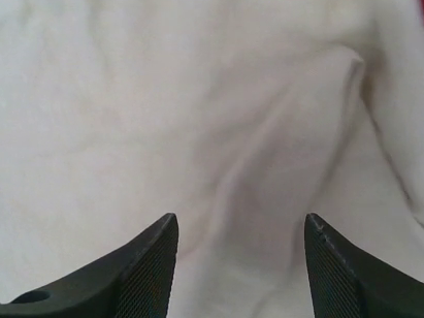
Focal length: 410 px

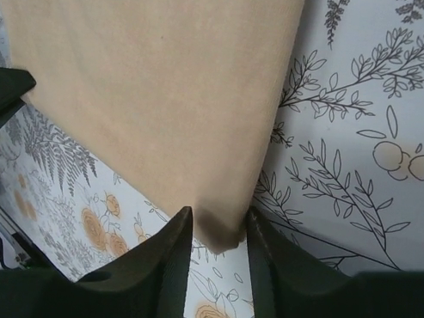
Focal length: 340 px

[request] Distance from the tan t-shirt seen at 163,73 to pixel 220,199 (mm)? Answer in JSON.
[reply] {"estimate_mm": 60}
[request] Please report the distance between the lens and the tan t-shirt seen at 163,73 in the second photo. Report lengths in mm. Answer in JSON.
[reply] {"estimate_mm": 149}
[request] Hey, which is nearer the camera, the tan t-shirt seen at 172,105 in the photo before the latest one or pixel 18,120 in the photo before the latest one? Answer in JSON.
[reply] {"estimate": "tan t-shirt seen at 172,105 in the photo before the latest one"}
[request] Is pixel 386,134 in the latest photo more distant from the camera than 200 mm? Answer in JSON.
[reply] {"estimate": false}
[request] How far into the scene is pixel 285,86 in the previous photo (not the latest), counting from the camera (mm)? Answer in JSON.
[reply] {"estimate_mm": 183}
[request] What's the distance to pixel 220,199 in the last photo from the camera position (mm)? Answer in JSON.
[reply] {"estimate_mm": 143}
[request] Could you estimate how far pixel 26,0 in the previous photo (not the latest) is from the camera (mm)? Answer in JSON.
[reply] {"estimate_mm": 217}
